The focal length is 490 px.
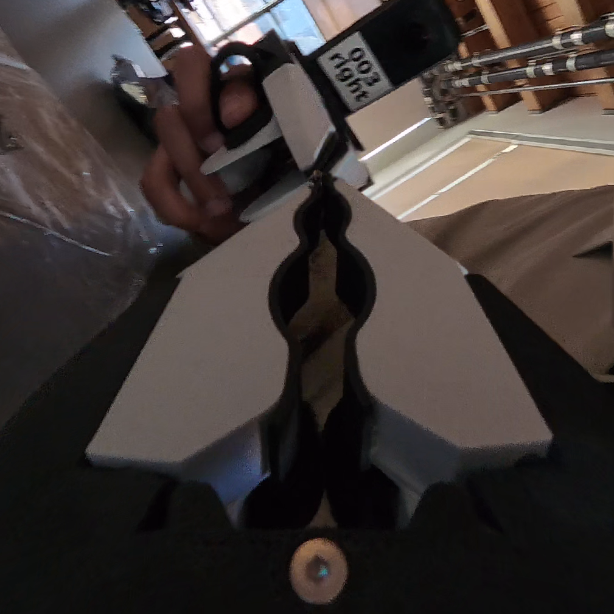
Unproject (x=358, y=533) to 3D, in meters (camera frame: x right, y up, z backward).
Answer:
(0.006, -0.023, -0.057)

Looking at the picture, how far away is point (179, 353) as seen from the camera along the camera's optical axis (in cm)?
8.2

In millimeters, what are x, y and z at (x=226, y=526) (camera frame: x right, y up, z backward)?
(-9, -24, -62)

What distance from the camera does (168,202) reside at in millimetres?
257

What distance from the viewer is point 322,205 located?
12.4cm

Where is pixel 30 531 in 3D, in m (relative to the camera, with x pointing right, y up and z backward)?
(-0.031, -0.025, -0.063)

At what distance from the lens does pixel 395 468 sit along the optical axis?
0.249 ft

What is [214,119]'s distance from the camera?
0.729ft

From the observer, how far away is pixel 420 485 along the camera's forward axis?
0.074 m

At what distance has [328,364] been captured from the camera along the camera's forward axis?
40.0 centimetres

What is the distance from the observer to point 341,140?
0.169 meters

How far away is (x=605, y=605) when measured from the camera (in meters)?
0.051
